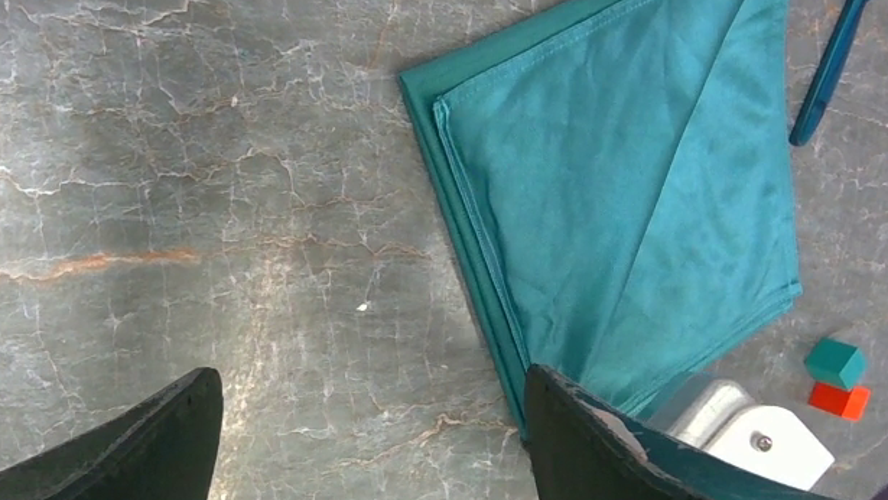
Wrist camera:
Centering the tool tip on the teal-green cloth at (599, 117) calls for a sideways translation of 11.9cm to the right.
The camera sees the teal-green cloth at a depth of 32.3cm.
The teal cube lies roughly 44.9cm from the fingertips.
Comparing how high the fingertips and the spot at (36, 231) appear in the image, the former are lower.
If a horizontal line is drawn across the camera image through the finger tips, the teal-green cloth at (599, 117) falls above it.
